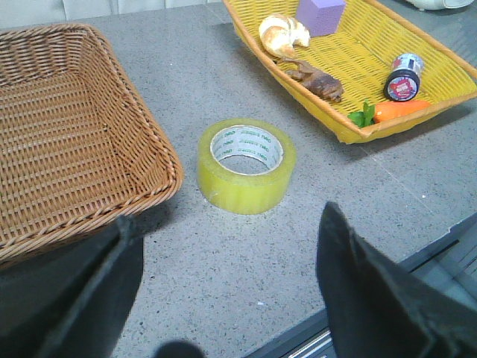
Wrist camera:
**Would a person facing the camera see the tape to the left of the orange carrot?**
no

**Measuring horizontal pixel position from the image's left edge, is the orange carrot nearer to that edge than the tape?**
no

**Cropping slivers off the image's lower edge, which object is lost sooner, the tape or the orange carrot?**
the tape

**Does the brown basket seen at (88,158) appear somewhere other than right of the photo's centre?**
yes

